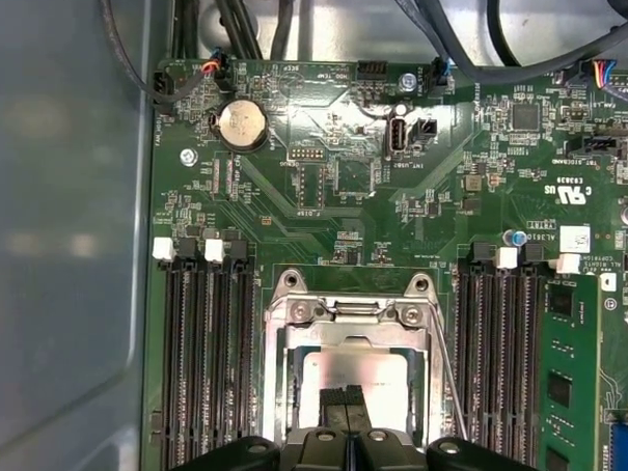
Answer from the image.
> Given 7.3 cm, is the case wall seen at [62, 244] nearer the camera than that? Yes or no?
No.
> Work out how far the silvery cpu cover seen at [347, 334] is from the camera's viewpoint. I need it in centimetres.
16.9
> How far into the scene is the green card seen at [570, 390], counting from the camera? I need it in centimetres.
15.1
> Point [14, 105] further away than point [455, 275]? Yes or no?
No.
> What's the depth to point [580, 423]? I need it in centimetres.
14.7
